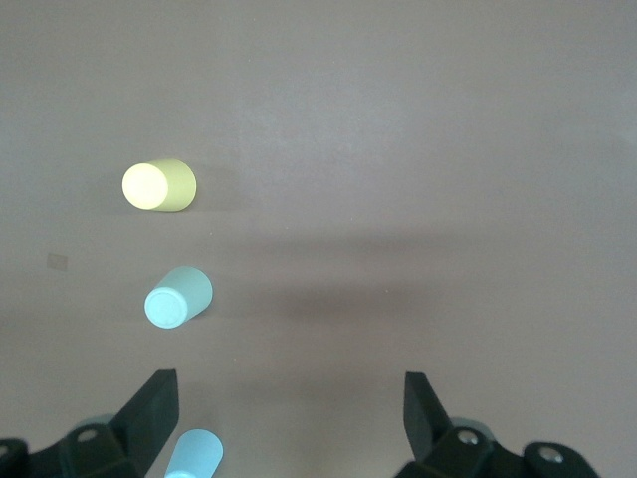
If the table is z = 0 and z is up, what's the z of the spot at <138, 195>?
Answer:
0.084m
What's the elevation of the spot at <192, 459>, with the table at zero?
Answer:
0.052m
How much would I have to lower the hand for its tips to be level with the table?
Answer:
0.401m
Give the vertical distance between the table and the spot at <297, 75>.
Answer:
0.000m
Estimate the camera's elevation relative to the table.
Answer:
0.553m
